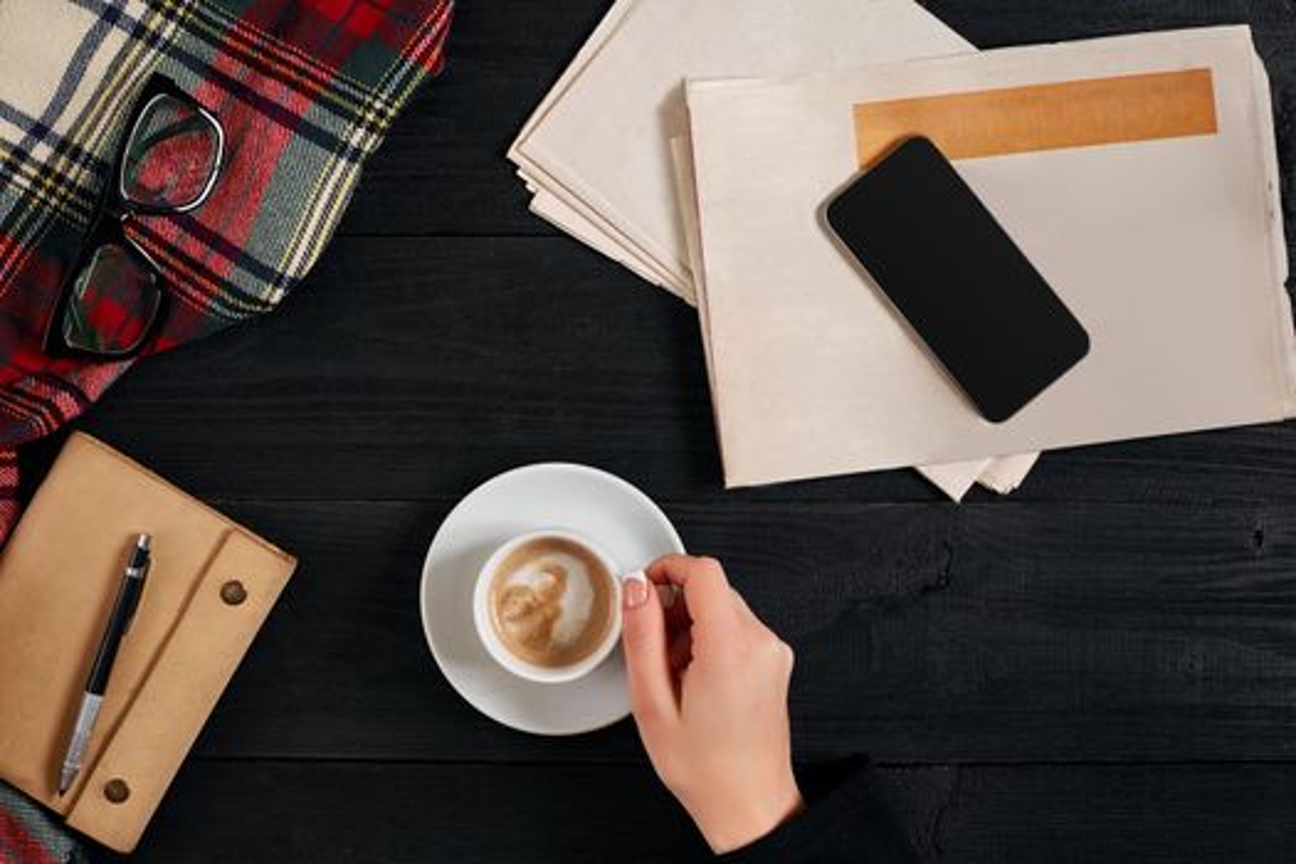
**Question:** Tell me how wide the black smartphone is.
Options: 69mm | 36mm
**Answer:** 69mm

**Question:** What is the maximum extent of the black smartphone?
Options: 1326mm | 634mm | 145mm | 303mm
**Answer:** 145mm

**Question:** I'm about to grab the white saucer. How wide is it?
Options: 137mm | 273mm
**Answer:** 137mm

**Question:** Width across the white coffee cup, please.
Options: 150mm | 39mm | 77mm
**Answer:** 77mm

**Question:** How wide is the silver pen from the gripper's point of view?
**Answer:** 10mm

